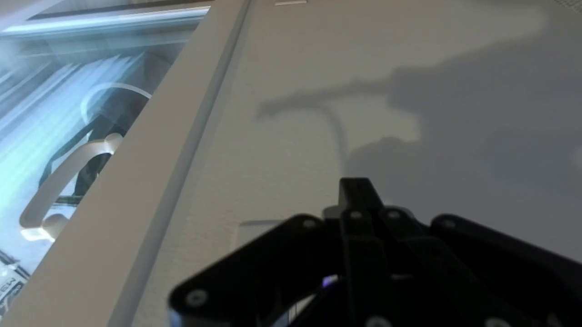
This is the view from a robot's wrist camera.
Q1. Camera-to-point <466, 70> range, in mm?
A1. about 427 mm

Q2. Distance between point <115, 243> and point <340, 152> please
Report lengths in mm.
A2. about 210 mm

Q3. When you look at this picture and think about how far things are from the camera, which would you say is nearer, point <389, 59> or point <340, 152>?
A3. point <340, 152>

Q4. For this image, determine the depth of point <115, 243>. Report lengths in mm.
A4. about 256 mm

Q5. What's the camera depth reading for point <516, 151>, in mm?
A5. about 304 mm

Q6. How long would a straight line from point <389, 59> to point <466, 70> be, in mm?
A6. about 102 mm

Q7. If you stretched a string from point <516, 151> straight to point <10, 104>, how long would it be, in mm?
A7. about 1424 mm

